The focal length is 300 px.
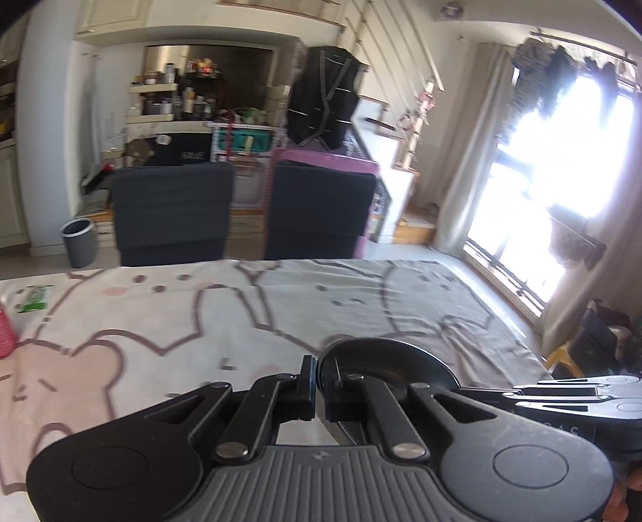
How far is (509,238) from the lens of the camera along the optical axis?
7.870ft

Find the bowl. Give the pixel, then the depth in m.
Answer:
[384, 361], 0.190 m

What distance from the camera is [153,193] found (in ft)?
2.44

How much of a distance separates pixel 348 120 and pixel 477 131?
1405 millimetres

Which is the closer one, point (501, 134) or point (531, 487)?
point (531, 487)

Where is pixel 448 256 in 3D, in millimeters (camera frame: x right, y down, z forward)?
(1267, -358, 2749)

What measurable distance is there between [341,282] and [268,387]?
52.2 centimetres

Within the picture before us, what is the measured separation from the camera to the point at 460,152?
8.264 ft

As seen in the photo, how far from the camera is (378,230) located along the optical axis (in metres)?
2.54

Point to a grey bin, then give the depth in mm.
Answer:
[78, 240], 1415 mm

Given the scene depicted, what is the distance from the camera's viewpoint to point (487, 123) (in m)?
2.14

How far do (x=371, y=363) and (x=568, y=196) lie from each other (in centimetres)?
254.8

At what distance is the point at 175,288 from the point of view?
491 mm

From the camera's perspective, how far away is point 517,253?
7.635 ft

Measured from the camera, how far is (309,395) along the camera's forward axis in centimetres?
10.2

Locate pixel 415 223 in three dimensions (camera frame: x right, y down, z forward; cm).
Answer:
(89.3, -65.7, 266.7)

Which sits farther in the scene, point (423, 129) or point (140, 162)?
point (423, 129)

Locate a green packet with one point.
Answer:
[36,299]

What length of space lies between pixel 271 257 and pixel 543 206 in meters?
2.37

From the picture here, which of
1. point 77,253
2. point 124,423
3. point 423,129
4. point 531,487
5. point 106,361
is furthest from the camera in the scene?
point 423,129
